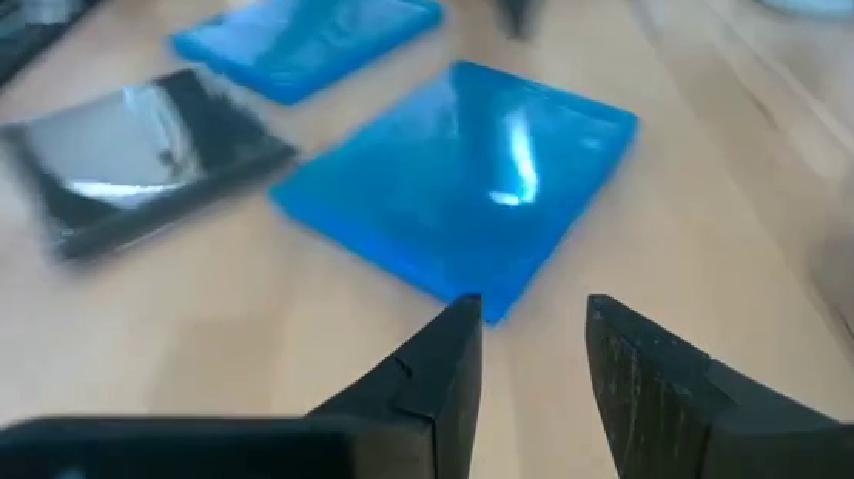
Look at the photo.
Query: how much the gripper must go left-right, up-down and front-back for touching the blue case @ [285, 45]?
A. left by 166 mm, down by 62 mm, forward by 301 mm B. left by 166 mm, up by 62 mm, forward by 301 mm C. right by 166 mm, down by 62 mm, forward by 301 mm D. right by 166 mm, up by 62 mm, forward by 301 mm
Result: B.
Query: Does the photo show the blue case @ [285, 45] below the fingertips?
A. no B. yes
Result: A.
